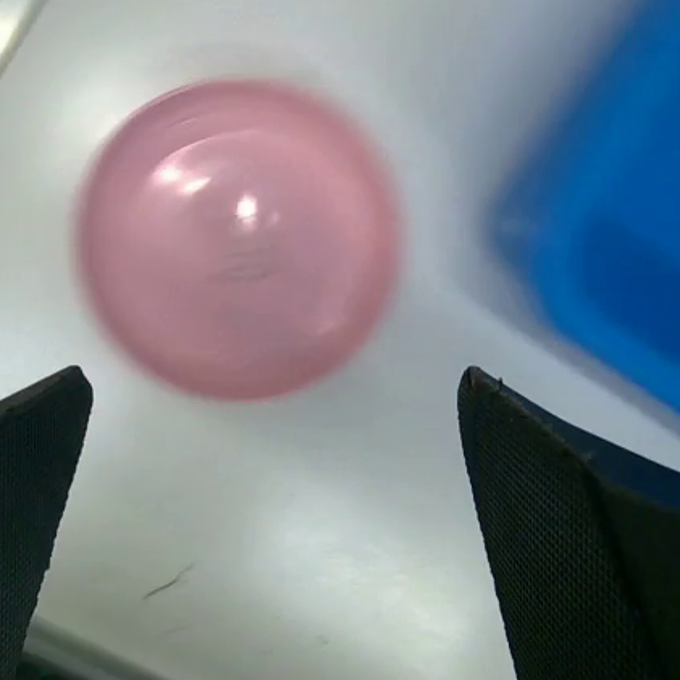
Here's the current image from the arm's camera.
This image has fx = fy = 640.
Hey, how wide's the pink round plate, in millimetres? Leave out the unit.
210
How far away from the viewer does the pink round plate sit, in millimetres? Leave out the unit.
414
